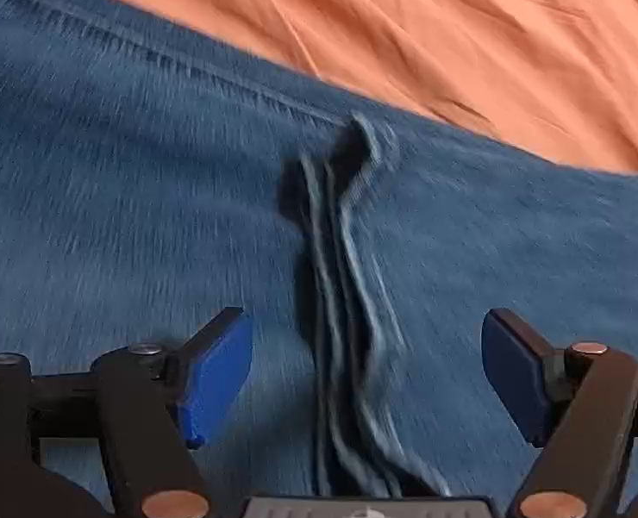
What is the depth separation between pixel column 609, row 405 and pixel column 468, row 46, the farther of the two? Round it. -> 0.28 m
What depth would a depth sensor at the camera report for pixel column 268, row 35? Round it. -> 0.28 m
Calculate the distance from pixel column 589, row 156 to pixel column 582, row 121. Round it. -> 0.03 m
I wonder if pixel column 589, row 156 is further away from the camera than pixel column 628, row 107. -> No
